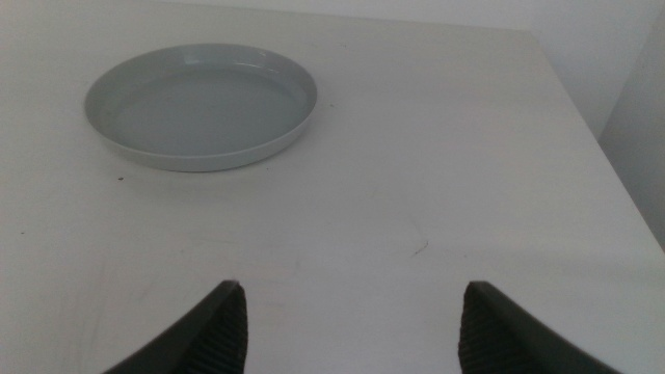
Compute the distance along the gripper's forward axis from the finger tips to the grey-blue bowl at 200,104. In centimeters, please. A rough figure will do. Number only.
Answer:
31
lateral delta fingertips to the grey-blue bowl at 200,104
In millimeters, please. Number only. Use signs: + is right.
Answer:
-124
